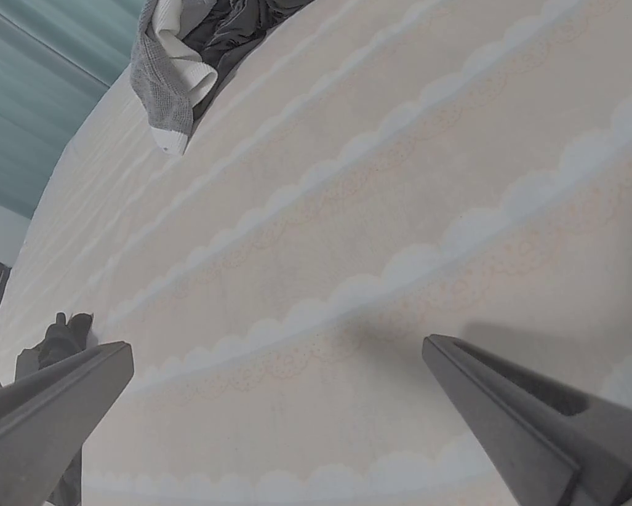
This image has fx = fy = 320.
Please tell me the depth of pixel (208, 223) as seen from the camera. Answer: 0.238 m
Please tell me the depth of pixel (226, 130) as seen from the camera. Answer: 0.274 m
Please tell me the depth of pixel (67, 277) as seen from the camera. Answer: 0.426 m
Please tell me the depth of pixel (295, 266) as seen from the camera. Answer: 0.175 m
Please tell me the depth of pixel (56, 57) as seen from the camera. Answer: 1.113 m
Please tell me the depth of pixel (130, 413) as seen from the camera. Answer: 0.215 m
